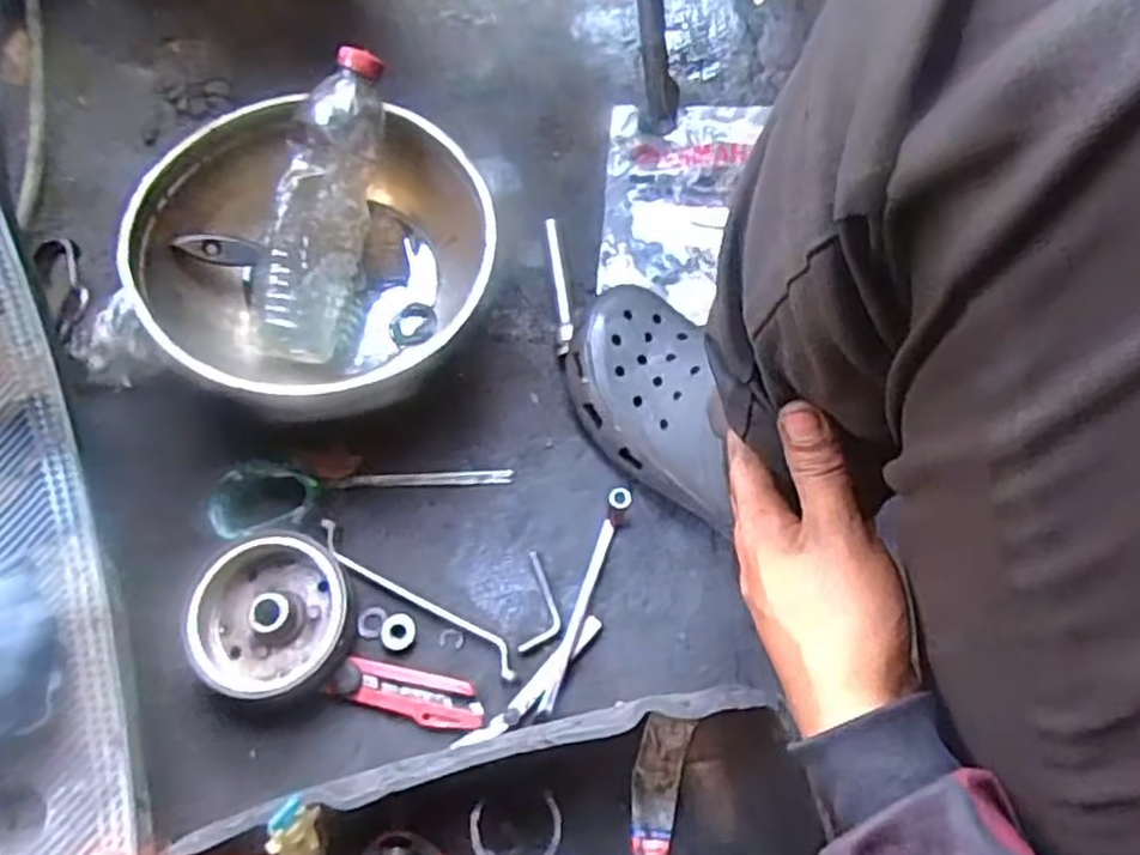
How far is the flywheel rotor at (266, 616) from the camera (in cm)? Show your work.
Edge pixels: (266, 533), (266, 702)
Real span: about 11.8 cm
Apparent span = 702 - 533 = 169 px
Focal length: about 830 px
Depth = focal length * real span / apparent span = 830 * 11.8 / 169 = 58.0 cm
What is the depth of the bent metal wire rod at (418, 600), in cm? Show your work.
Edge pixels: (326, 537), (516, 672)
Real span: about 17.1 cm
Apparent span = sqrt((516 - 326)^2 + (672 - 537)^2) = 233 px
Depth = focal length * real span / apparent span = 830 * 17.1 / 233 = 60.9 cm
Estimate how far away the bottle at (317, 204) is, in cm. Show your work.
Edge pixels: (369, 51), (281, 357)
Real span: about 23.9 cm
Apparent span = sqrt((369 - 281)^2 + (357 - 51)^2) = 318 px
Depth = focal length * real span / apparent span = 830 * 23.9 / 318 = 62.4 cm
